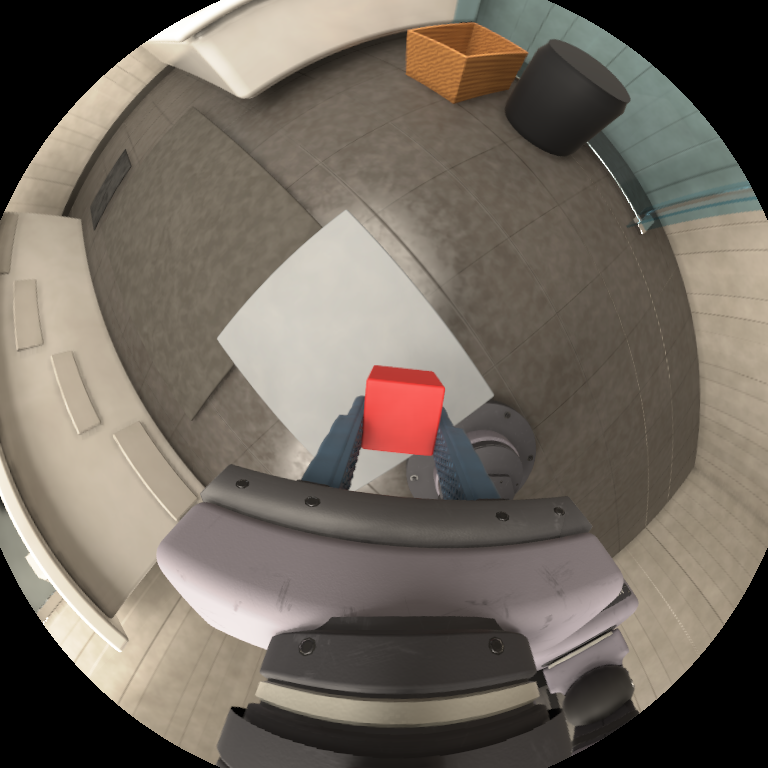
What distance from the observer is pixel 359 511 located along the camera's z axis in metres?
0.065

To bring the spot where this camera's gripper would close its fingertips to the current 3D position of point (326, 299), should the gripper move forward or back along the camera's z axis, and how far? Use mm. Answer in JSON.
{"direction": "forward", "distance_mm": 111}

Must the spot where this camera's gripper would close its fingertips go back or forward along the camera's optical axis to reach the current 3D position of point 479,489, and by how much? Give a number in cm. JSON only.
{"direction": "back", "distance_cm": 11.2}

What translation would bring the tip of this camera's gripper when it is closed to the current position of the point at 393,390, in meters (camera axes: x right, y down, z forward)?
(-0.006, -0.021, -0.051)

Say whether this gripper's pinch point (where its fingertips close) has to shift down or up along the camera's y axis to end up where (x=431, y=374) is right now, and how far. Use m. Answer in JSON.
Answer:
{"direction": "up", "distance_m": 0.032}

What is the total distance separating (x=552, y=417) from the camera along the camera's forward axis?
0.783 m

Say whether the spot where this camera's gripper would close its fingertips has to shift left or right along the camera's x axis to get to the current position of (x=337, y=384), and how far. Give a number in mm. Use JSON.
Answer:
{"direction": "left", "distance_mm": 77}

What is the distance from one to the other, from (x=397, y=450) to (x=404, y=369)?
64 mm

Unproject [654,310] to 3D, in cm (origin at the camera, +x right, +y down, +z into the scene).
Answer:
(125.7, -34.1, 63.9)

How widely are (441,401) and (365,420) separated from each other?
0.050 metres

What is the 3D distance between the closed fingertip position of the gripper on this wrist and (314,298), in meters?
0.208

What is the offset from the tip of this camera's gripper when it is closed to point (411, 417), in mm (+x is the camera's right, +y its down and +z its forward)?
(5, -3, -47)

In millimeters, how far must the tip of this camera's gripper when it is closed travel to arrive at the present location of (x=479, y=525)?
146

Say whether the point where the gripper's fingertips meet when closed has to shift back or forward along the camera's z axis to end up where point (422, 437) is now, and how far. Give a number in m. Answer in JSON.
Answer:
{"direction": "back", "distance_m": 0.044}

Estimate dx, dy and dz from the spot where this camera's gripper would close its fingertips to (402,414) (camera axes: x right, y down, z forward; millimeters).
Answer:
(-1, -5, -48)

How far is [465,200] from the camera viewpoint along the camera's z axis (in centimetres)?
61.9

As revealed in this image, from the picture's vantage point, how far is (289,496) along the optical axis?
0.218ft

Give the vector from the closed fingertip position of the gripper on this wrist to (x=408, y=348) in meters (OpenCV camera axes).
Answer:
(0.020, -0.072, 0.123)

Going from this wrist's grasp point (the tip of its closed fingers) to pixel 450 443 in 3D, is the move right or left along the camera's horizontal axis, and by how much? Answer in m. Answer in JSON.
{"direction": "right", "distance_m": 0.026}

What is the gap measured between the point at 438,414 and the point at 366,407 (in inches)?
1.82
